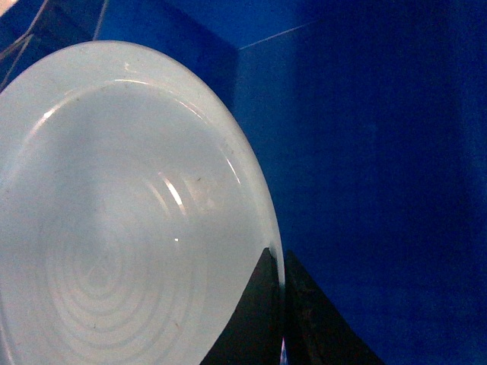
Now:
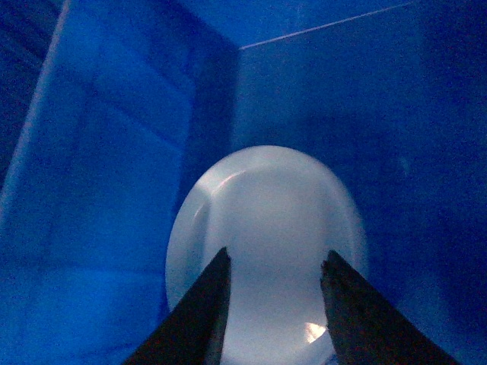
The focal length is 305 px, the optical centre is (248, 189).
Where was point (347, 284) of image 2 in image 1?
on the gripper
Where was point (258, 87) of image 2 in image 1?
[263, 87]
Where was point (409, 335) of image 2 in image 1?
on the gripper
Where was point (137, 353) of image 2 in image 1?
on the gripper
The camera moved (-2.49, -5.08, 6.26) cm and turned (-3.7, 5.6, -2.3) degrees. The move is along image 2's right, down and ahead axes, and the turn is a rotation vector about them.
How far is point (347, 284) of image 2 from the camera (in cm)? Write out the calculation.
Same point in image 1: it moves with the camera, so can't triangulate
Estimated depth ≈ 8.2 cm
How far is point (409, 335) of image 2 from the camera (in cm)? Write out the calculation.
Same point in image 1: it moves with the camera, so can't triangulate
Estimated depth ≈ 6.7 cm
